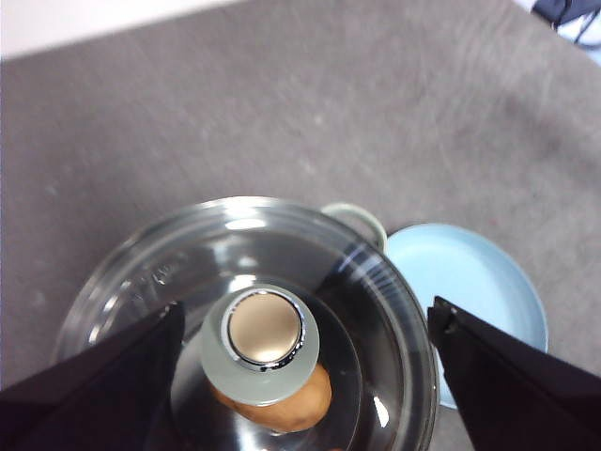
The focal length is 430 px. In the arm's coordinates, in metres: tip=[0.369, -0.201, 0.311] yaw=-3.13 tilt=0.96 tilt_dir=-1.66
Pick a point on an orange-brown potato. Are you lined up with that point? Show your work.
Orange-brown potato: pixel (301, 411)
Going straight down, the gripper lands at: (276, 402)
Error right in the image ≈ 0.023 m
Error up in the image ≈ 0.009 m, after correcting for the viewing angle (in raw pixels, the point is below the landing spot)
Image right, in the arm's axes = (cos(yaw), sin(yaw)) = (cos(-3.13), sin(-3.13)) = (-1.000, -0.012)
Image up, in the arm's axes = (-sin(yaw), cos(yaw)) = (0.012, -1.000)
Move = error right × image right + error up × image up = 0.023 × (-1.000, -0.012) + 0.009 × (0.012, -1.000) = (-0.023, -0.009) m
New position = tip + move = (0.369, -0.201) + (-0.023, -0.009) = (0.346, -0.210) m
Length of the move = √((-0.023)² + (-0.009)²) = 0.025 m
Lined up (within 0.02 m)? 0.025 ≥ 0.02, so no
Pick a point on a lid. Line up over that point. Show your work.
Lid: pixel (216, 249)
Going straight down, the gripper lands at: (276, 402)
Error right in the image ≈ -0.049 m
Error up in the image ≈ 0.123 m
Image right, in the arm's axes = (cos(yaw), sin(yaw)) = (cos(-3.13), sin(-3.13)) = (-1.000, -0.012)
Image up, in the arm's axes = (-sin(yaw), cos(yaw)) = (0.012, -1.000)
Move = error right × image right + error up × image up = -0.049 × (-1.000, -0.012) + 0.123 × (0.012, -1.000) = (0.050, -0.122) m
New position = tip + move = (0.369, -0.201) + (0.050, -0.122) = (0.419, -0.323) m
Length of the move = √(0.050² + (-0.122)²) = 0.132 m
Lined up before the move (within 0.02 m)? 0.132 ≥ 0.02, so no
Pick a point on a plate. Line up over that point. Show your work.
Plate: pixel (445, 260)
Going straight down, the gripper lands at: (276, 402)
Error right in the image ≈ 0.204 m
Error up in the image ≈ 0.197 m
Image right, in the arm's axes = (cos(yaw), sin(yaw)) = (cos(-3.13), sin(-3.13)) = (-1.000, -0.012)
Image up, in the arm's axes = (-sin(yaw), cos(yaw)) = (0.012, -1.000)
Move = error right × image right + error up × image up = 0.204 × (-1.000, -0.012) + 0.197 × (0.012, -1.000) = (-0.202, -0.199) m
New position = tip + move = (0.369, -0.201) + (-0.202, -0.199) = (0.167, -0.400) m
Length of the move = √((-0.202)² + (-0.199)²) = 0.284 m
Lined up before the move (within 0.02 m)? 0.284 ≥ 0.02, so no
